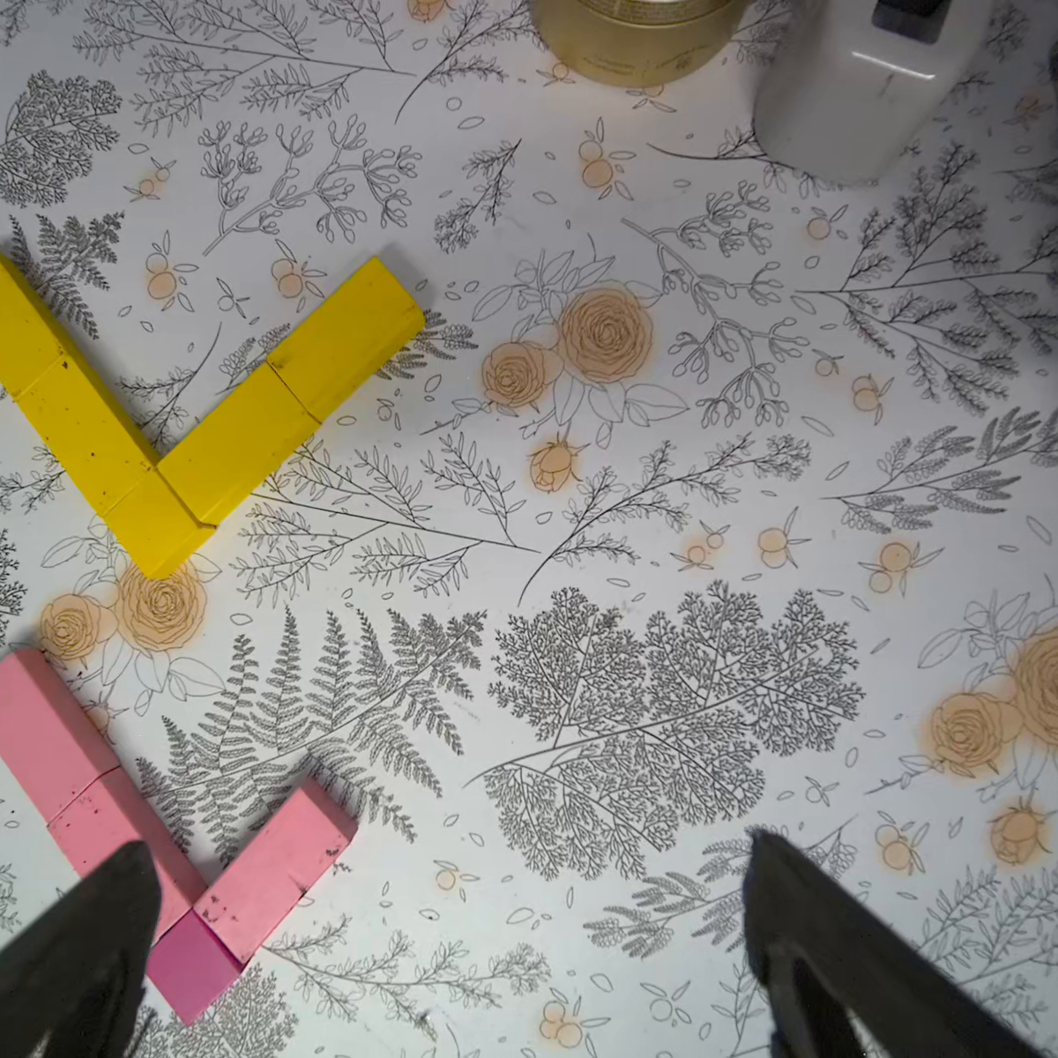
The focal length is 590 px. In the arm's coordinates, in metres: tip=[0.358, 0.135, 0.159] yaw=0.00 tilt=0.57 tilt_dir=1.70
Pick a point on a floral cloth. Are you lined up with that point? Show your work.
Floral cloth: pixel (782, 411)
Spot straight below the gripper: (477, 705)
Offset right in the picture ≈ 0.125 m
Offset up in the picture ≈ 0.114 m
Picture right, in the arm's axes = (cos(yaw), sin(yaw)) = (cos(0.00), sin(0.00)) = (1.000, 0.000)
Picture up, in the arm's axes = (-sin(yaw), cos(yaw)) = (0.000, 1.000)
Move = offset right · picture right + offset up · picture up = 0.125 · (1.000, 0.000) + 0.114 · (0.000, 1.000) = (0.125, 0.114) m
New position = tip + move = (0.358, 0.135) + (0.125, 0.114) = (0.483, 0.249) m
Distance to move = √(0.125² + 0.114²) = 0.169 m
Lined up (within 0.02 m)? 0.169 ≥ 0.02, so no
